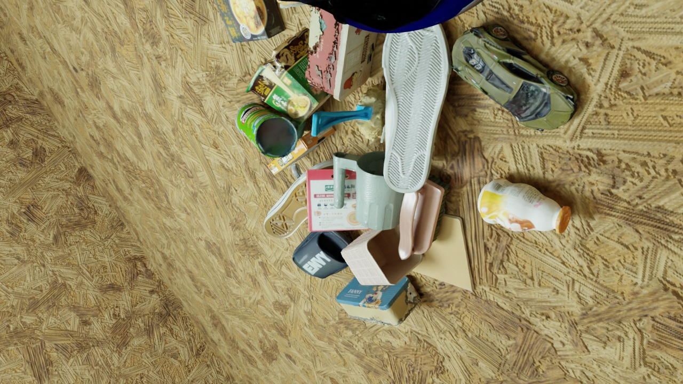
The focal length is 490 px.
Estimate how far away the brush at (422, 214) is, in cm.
76.7
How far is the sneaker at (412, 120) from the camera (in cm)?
66.6
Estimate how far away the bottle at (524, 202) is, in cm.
62.9
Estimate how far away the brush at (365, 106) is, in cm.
64.9
